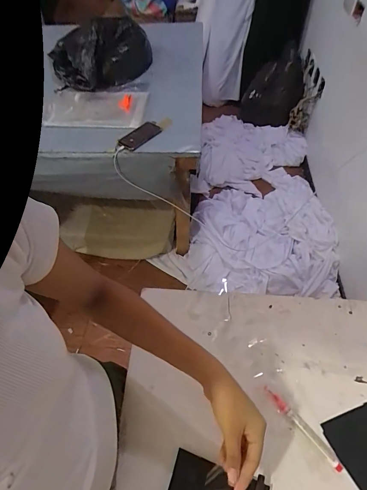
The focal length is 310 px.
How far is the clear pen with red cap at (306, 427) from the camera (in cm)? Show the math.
Edge pixels: (264, 388), (343, 469)
Real size ≈ 17.1 cm
Size in the image = √((343 − 264)² + (469 − 388)²) = 113 px
Distance = focal length × real size / size in the image = 310 × 17.1 / 113 = 46.9 cm
